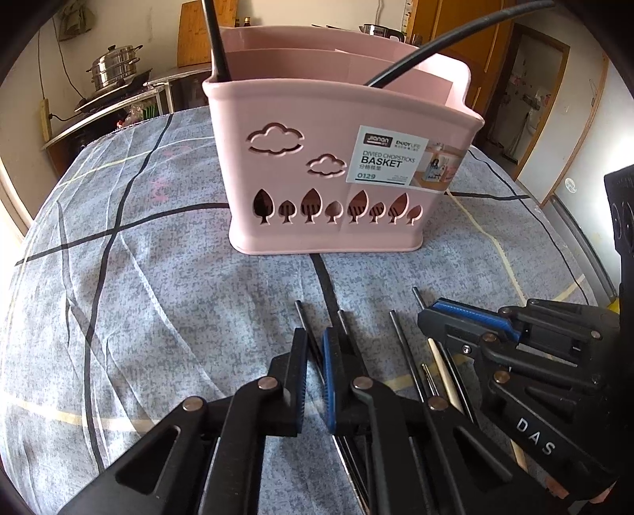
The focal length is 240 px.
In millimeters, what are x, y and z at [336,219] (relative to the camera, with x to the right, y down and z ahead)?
(14, -32, 145)

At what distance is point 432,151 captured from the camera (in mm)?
106

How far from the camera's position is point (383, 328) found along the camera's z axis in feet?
0.432

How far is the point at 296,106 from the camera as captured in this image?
8.4 centimetres

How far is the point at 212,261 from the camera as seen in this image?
0.484ft

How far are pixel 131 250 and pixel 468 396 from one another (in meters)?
0.245

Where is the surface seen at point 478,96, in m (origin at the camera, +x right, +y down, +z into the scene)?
(1.089, -1.160, 1.004)

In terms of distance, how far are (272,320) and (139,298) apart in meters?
0.088

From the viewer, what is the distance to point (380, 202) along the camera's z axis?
145mm

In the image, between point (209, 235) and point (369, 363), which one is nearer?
point (369, 363)

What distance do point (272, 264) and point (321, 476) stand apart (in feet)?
0.405

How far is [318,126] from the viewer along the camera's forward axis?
93mm

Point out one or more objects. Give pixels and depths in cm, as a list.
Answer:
- white label (390, 161): 11.1 cm
- chopsticks (400, 341): 12.7 cm
- basket (301, 174): 11.6 cm

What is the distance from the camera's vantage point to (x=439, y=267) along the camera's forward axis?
0.530 ft

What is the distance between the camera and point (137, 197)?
17.7 cm

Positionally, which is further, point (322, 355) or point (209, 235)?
point (209, 235)

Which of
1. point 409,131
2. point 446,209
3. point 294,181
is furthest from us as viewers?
point 446,209

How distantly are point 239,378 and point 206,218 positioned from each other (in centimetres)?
11.7
